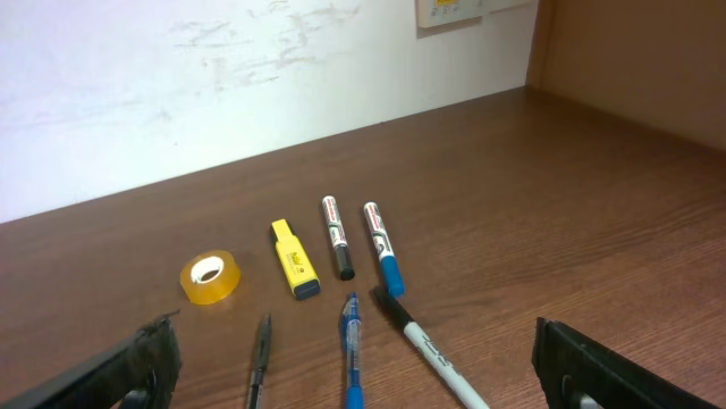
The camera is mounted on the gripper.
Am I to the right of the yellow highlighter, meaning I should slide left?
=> Yes
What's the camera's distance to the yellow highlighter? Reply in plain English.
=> The yellow highlighter sits about 33.8 centimetres away.
